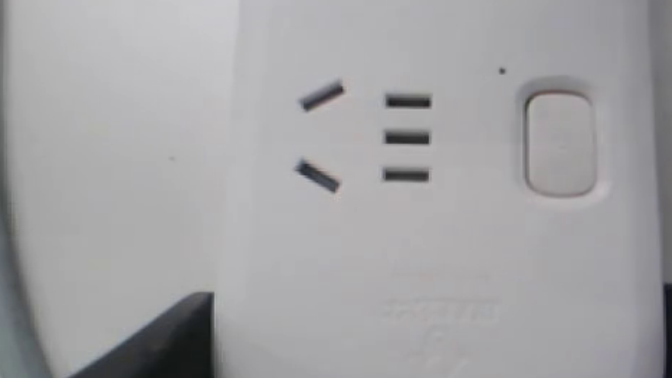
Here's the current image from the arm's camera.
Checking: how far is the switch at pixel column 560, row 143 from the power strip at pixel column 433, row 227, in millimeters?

24 mm

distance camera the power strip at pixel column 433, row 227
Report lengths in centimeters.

11 cm

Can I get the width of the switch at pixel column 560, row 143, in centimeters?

1 cm

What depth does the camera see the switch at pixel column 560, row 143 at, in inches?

4 in

